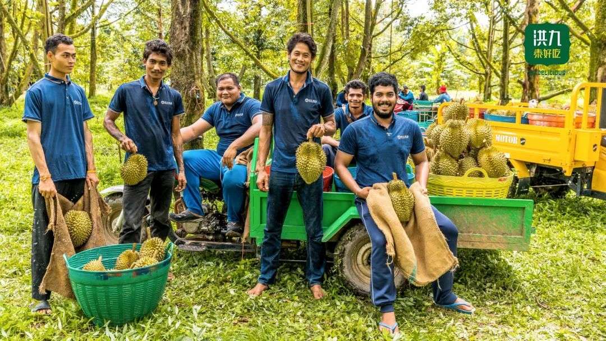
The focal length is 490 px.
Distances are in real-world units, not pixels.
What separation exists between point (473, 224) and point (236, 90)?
2613 millimetres

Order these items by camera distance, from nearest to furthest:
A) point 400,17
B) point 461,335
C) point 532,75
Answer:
point 461,335, point 532,75, point 400,17

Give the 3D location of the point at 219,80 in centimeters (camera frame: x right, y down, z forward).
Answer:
(-86, -93, 502)

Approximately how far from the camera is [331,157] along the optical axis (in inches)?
199

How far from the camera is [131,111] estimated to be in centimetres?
414

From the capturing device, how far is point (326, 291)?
14.1ft

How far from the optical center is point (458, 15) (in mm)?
16031

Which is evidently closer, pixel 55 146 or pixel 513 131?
pixel 55 146

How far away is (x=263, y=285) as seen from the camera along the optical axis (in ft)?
14.0

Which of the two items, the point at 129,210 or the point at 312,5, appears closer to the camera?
the point at 129,210

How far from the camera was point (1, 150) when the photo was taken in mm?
10906

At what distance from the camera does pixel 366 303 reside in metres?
4.12

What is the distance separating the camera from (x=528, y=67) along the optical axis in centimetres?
1198

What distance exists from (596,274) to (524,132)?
2917mm

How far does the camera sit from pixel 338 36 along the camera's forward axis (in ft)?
49.8

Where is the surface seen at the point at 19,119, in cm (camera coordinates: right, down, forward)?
(-900, -161, 1553)

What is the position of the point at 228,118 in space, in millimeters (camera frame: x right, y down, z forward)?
(-761, -537, 5000)

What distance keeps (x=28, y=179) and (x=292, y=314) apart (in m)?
6.46

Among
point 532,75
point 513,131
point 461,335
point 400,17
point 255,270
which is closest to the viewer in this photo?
point 461,335

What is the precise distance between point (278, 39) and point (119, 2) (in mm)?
7681

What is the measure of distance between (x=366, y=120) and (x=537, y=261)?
262cm

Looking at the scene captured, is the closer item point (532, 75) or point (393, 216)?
point (393, 216)

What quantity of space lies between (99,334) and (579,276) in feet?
13.9
